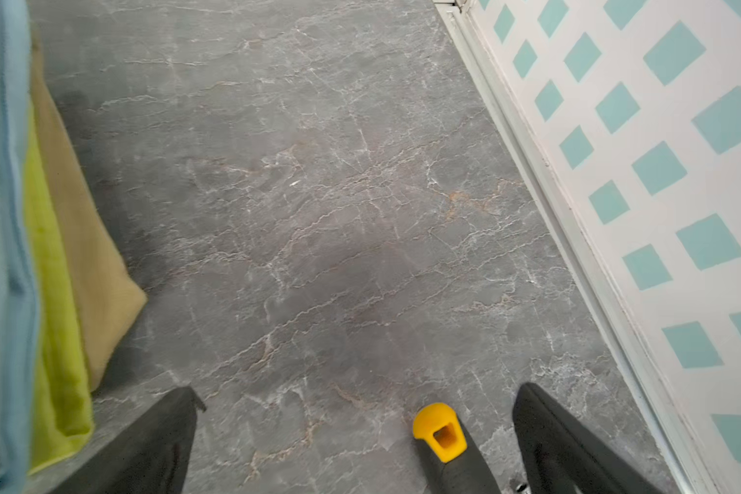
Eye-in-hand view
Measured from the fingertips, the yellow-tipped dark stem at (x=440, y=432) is 104 mm away.
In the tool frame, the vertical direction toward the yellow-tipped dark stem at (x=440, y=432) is down.
